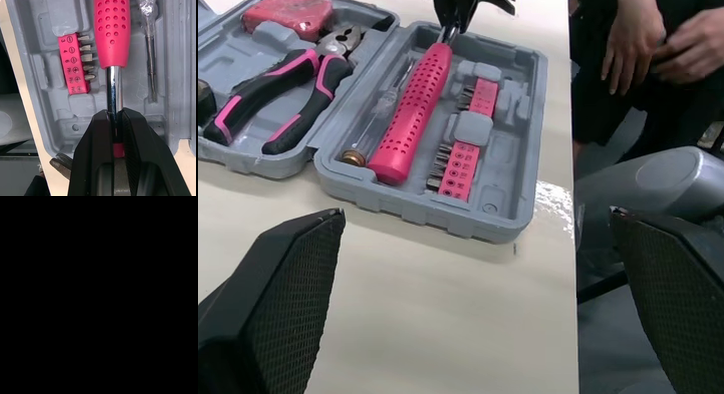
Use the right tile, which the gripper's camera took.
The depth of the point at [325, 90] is 10 inches.
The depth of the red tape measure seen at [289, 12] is 12 inches.
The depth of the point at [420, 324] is 7 inches.
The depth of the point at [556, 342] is 7 inches.
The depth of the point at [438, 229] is 9 inches.
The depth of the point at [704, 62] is 26 inches.
